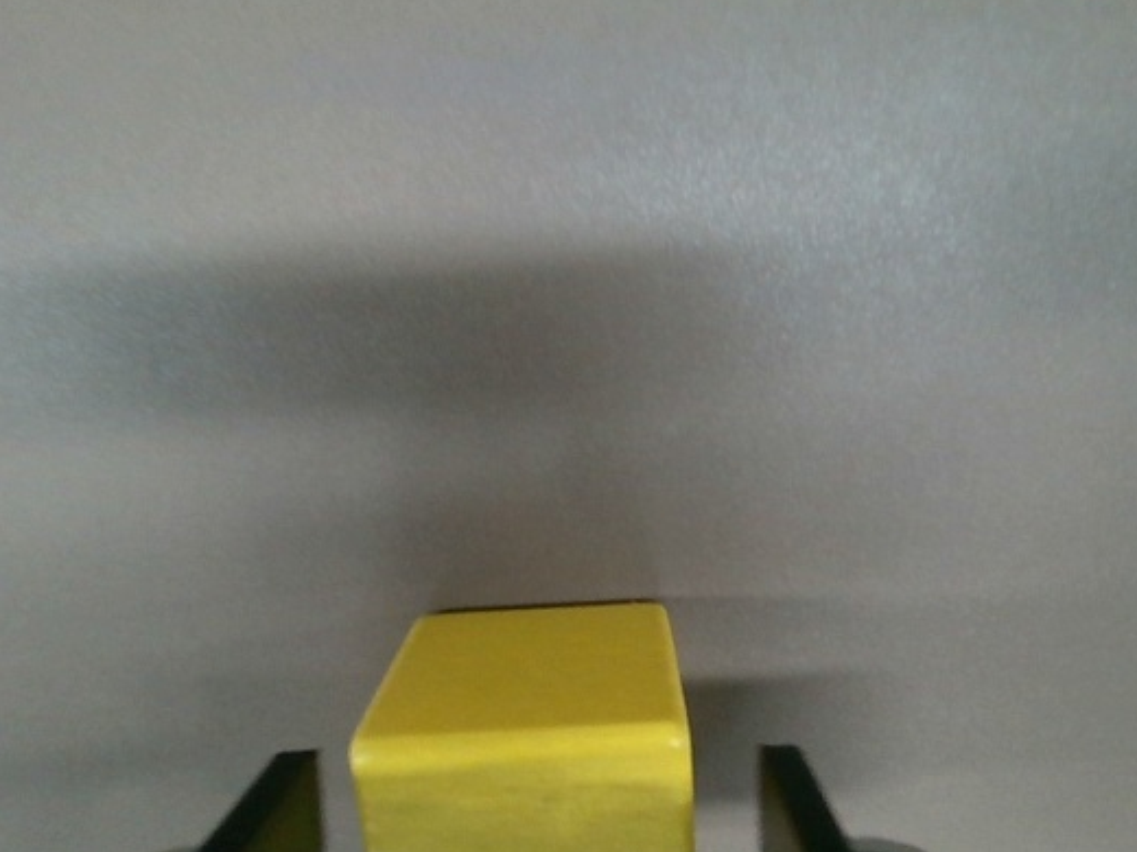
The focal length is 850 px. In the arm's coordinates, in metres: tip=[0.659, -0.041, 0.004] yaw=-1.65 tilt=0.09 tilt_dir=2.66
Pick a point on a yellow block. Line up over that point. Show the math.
Yellow block: at (528, 813)
Where the gripper would land: (540, 772)
Error right in the picture ≈ 0.002 m
Error up in the picture ≈ 0.016 m (as if seen from straight overhead; perspective puts the point's pixel below the landing spot)
Picture right, in the arm's axes = (cos(yaw), sin(yaw)) = (cos(-1.65), sin(-1.65)) = (-0.079, -0.997)
Picture up, in the arm's axes = (-sin(yaw), cos(yaw)) = (0.997, -0.079)
Move = error right × picture right + error up × picture up = 0.002 × (-0.079, -0.997) + 0.016 × (0.997, -0.079) = (0.016, -0.003) m
Target = tip + move = (0.659, -0.041) + (0.016, -0.003) = (0.675, -0.044) m
Length of the move = √(0.016² + (-0.003)²) = 0.016 m
Lined up to begin with (within 0.02 m)? 0.016 < 0.02, so yes
